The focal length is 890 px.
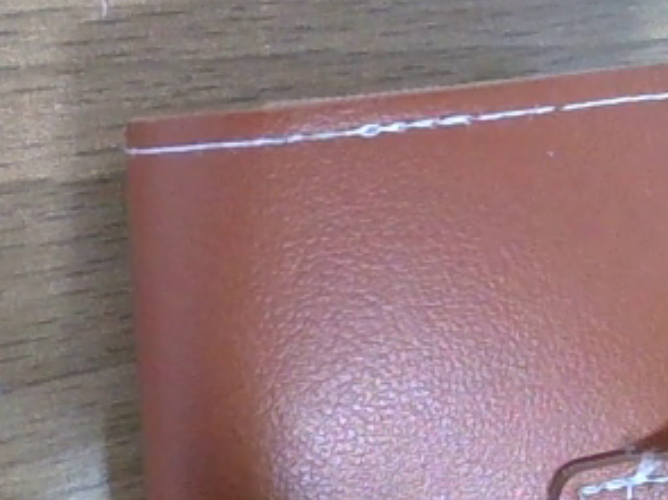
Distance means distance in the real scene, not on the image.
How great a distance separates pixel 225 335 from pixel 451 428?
26mm

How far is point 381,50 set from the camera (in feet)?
0.319

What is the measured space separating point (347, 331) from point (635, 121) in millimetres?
35

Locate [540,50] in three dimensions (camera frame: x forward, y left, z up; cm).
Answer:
(10.8, -2.3, 2.3)

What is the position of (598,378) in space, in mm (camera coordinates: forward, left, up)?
(96, -28, -14)

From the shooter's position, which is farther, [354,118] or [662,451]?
[662,451]

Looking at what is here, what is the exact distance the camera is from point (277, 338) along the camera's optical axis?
0.081 m

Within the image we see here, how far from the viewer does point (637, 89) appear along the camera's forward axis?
91 millimetres

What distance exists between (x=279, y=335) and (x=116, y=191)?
0.070 ft

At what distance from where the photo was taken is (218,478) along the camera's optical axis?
8.1cm

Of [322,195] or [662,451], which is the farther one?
[662,451]

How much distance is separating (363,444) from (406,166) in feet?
0.088

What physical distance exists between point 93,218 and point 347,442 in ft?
0.107

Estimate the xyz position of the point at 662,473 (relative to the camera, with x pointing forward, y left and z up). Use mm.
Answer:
(97, -35, -24)

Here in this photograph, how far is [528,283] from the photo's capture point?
3.55 inches

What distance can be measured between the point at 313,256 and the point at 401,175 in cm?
1.1

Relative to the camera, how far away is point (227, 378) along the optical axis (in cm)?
8.0

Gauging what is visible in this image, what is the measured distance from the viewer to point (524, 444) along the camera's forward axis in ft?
0.307

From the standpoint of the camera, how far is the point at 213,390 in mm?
79

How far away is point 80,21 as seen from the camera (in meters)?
0.081
